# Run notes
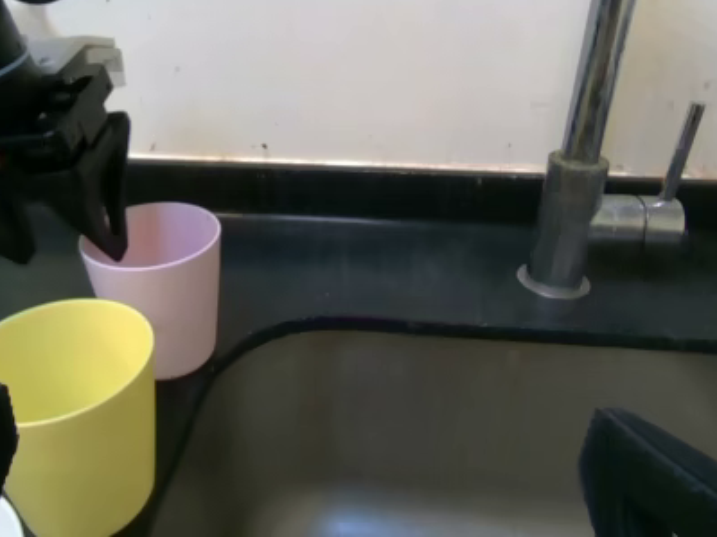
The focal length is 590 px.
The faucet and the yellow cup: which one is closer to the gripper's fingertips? the yellow cup
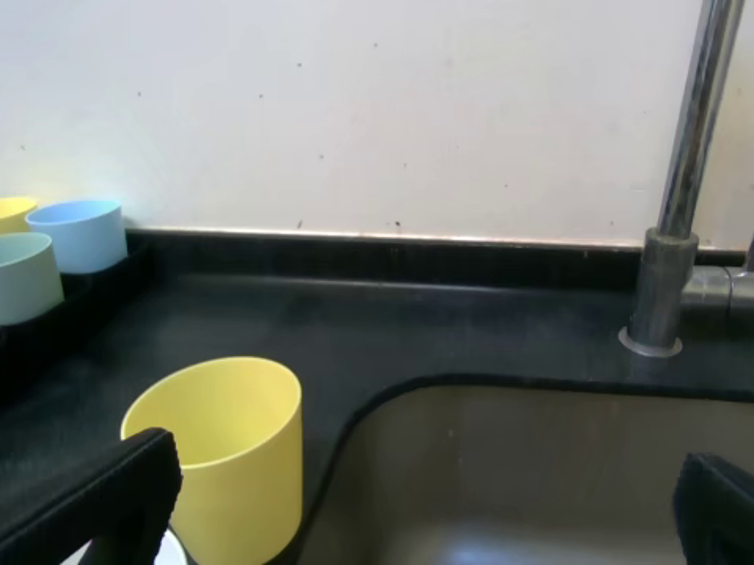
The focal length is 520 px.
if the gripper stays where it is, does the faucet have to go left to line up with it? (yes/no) yes
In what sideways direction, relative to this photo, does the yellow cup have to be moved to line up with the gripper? right
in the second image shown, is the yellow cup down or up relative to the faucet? down
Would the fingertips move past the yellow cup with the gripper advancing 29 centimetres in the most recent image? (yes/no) yes
